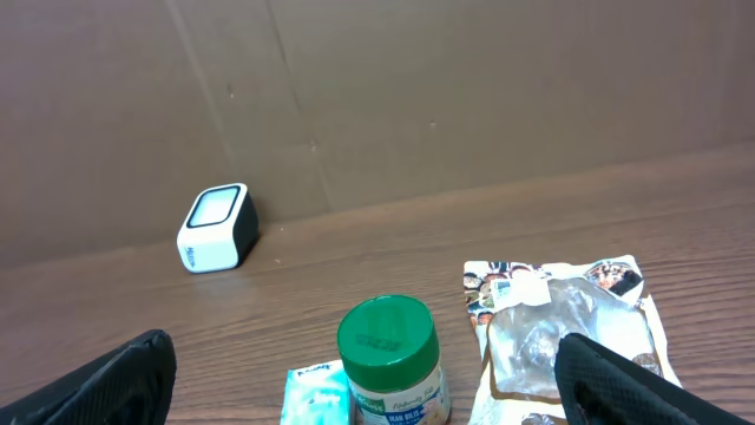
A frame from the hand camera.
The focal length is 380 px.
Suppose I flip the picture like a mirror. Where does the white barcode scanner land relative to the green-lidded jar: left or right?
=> right
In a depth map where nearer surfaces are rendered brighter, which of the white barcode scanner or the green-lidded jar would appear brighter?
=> the green-lidded jar
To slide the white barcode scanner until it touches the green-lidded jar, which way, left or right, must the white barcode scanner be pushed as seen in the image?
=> right
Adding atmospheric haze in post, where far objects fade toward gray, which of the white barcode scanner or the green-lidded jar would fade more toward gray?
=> the white barcode scanner
